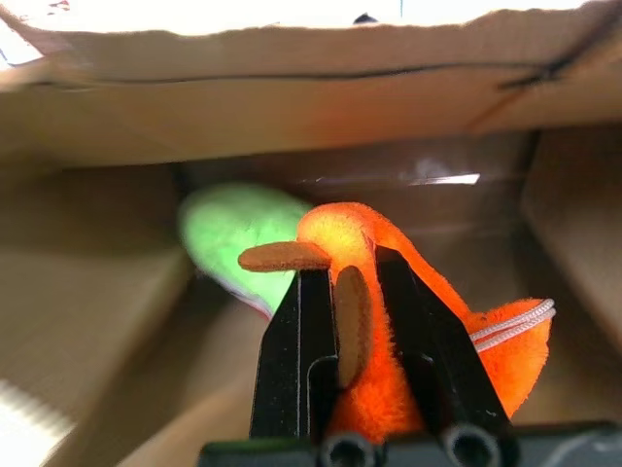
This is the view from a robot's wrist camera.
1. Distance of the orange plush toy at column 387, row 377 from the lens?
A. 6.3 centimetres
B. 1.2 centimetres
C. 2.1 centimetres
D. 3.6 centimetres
A. 6.3 centimetres
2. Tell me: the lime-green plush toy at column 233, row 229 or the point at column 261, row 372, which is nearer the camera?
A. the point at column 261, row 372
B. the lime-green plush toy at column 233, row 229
A. the point at column 261, row 372
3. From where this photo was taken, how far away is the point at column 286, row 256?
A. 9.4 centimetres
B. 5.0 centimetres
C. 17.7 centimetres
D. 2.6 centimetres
A. 9.4 centimetres
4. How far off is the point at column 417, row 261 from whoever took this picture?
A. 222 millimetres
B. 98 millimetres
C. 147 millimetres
B. 98 millimetres
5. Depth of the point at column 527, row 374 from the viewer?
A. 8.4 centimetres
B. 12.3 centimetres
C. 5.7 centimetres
A. 8.4 centimetres
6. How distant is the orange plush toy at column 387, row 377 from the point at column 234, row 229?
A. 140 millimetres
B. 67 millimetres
A. 140 millimetres
